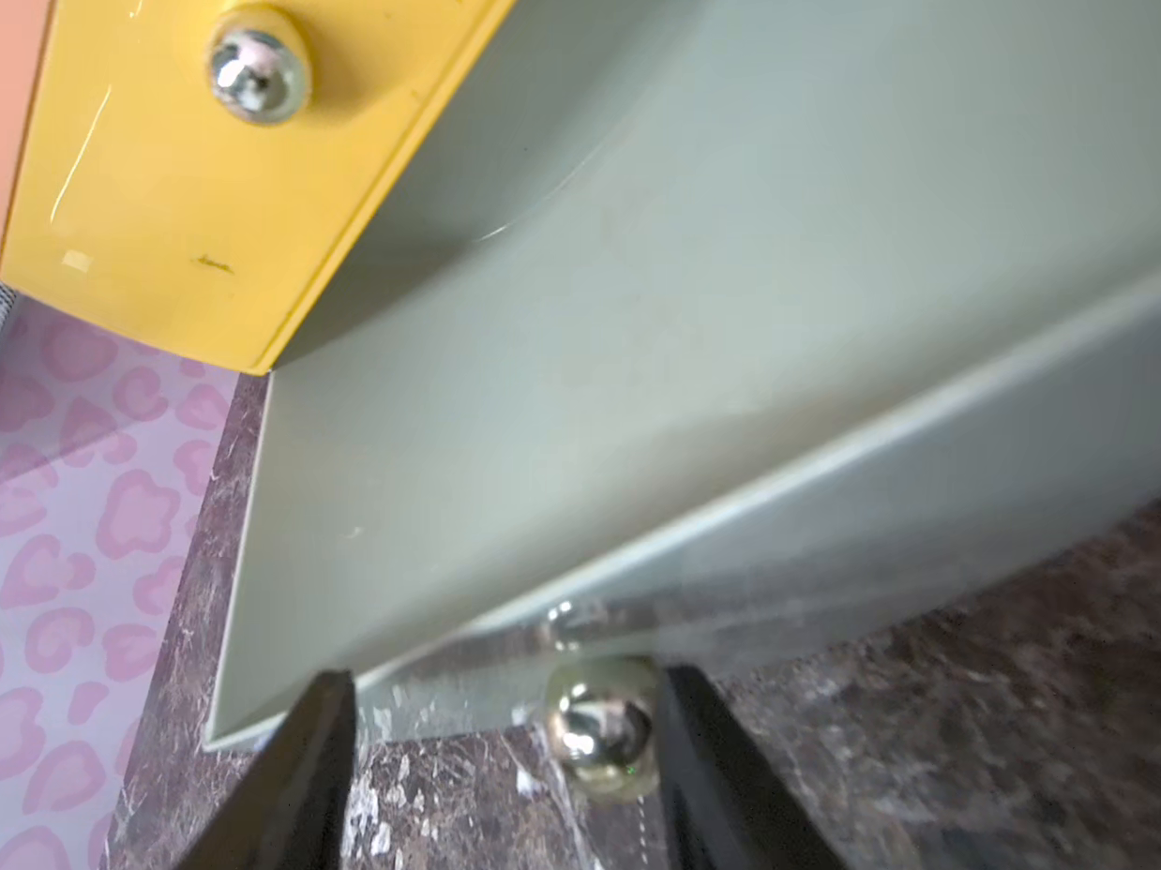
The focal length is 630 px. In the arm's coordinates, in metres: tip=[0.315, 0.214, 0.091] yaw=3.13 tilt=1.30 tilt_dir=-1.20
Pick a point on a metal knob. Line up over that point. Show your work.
Metal knob: at (604, 726)
Spot straight below the gripper: (587, 720)
Error right in the picture ~ 0.002 m
Error up in the picture ~ -0.001 m
Picture right, in the arm's axes = (cos(yaw), sin(yaw)) = (cos(3.13), sin(3.13)) = (-1.000, 0.012)
Picture up, in the arm's axes = (-sin(yaw), cos(yaw)) = (-0.012, -1.000)
Move = error right * picture right + error up * picture up = 0.002 * (-1.000, 0.012) + (-0.001) * (-0.012, -1.000) = (-0.002, 0.001) m
Goal = tip + move = (0.315, 0.214) + (-0.002, 0.001) = (0.313, 0.215) m
Distance to move = sqrt((-0.002)**2 + 0.001**2) = 0.002 m
Lined up before the move (within 0.02 m)? 0.002 < 0.02, so yes
